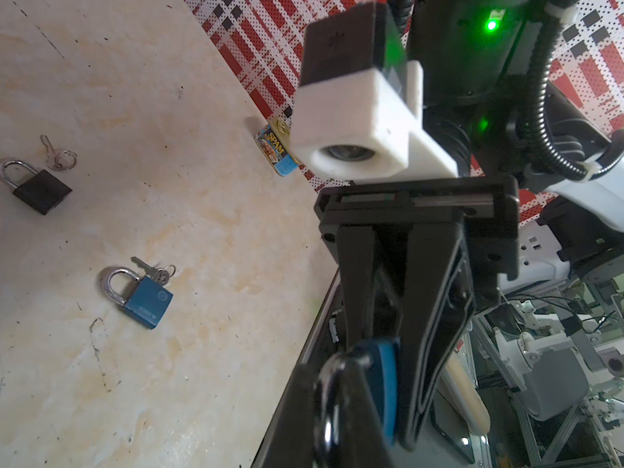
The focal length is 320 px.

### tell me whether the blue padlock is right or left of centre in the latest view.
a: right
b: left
b: left

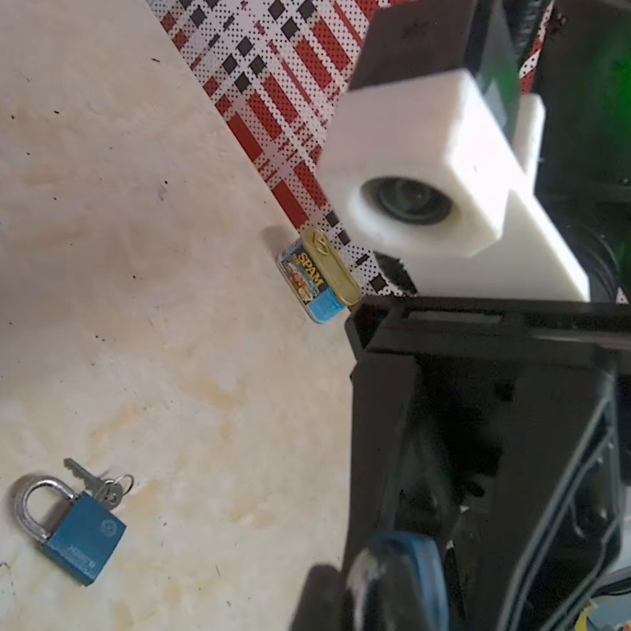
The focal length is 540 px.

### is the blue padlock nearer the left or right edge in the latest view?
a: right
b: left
b: left

